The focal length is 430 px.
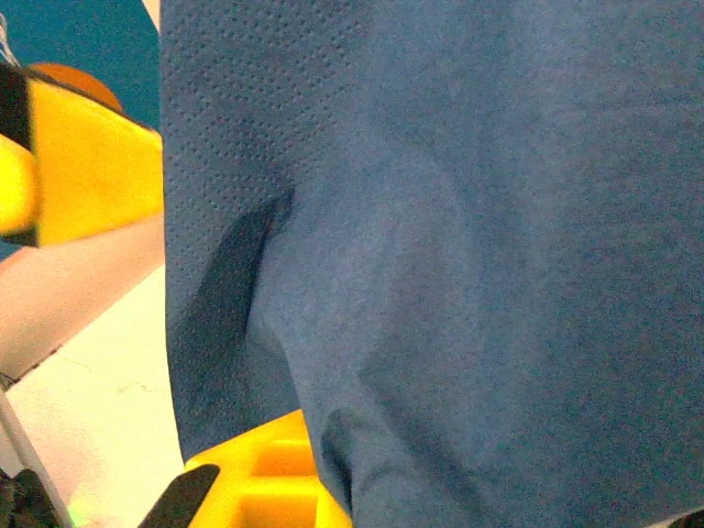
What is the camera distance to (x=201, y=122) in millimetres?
80

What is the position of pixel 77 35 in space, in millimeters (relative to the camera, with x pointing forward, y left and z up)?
(559, 356, 298)

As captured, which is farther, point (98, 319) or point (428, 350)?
point (98, 319)

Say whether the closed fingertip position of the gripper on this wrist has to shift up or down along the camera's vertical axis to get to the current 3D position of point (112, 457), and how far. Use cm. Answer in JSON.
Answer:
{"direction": "down", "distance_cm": 20.2}

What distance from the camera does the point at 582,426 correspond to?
50mm

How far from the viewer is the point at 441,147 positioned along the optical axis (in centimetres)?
6.4

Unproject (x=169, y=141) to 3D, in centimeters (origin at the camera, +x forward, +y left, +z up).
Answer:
(8.1, 3.4, 2.3)

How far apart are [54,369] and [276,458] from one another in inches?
27.81

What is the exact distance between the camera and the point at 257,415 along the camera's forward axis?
0.371 feet

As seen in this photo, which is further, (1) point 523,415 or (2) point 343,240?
(2) point 343,240

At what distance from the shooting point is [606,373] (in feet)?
0.161

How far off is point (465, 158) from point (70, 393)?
69.6 centimetres

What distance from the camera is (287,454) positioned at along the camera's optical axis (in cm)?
7.1

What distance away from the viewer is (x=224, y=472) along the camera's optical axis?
0.062m

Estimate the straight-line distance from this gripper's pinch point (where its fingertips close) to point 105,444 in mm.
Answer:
569

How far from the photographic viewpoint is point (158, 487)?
487 millimetres

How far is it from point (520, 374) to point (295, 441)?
40mm

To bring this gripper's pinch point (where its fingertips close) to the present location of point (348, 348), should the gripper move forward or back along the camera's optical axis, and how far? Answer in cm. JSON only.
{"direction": "back", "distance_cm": 2.7}

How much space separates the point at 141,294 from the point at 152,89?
0.320 meters

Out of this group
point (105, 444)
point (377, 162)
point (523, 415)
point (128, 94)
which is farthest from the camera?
point (128, 94)

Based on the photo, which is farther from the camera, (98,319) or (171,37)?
(98,319)

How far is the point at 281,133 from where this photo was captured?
0.083 m

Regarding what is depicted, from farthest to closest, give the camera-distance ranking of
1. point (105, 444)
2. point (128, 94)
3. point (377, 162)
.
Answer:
point (128, 94)
point (105, 444)
point (377, 162)

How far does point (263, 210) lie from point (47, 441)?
0.637 metres

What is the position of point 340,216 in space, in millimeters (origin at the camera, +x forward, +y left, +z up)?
(80, 2, 9)

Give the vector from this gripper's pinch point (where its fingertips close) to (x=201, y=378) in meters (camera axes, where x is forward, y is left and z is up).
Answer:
(0.020, 0.041, 0.003)
